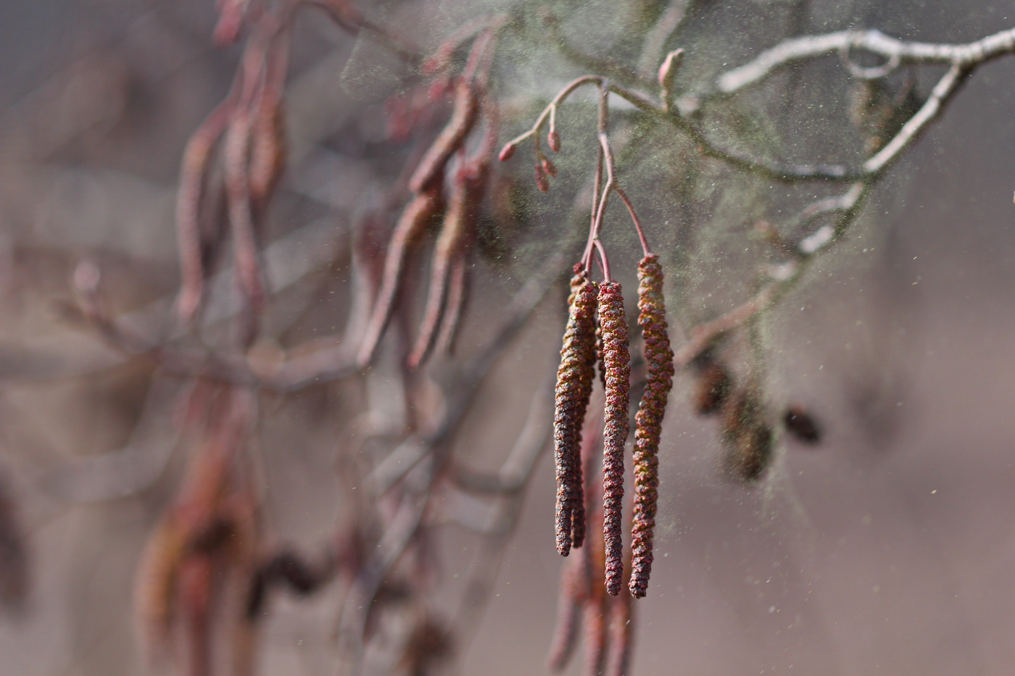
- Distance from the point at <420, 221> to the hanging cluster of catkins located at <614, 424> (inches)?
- 4.4 inches
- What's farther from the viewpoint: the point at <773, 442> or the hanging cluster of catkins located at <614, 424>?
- the point at <773, 442>
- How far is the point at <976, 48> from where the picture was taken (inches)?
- 10.2 inches
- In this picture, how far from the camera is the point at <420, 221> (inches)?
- 11.7 inches
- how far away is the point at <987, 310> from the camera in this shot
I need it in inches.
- 11.6 inches
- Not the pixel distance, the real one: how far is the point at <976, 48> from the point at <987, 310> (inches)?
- 3.0 inches
